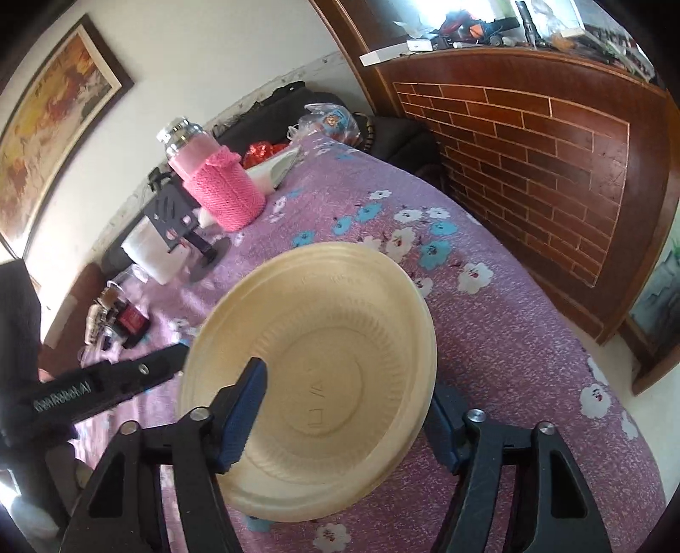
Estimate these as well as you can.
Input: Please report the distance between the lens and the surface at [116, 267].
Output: Approximately 127.3 centimetres.
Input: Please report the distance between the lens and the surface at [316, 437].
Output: Approximately 11.8 centimetres.
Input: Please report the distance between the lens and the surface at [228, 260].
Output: Approximately 30.3 centimetres.
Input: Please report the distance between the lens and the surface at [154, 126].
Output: Approximately 105.2 centimetres.
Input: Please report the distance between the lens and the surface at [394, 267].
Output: Approximately 11.8 centimetres.
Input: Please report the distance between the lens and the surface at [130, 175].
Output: Approximately 116.7 centimetres.
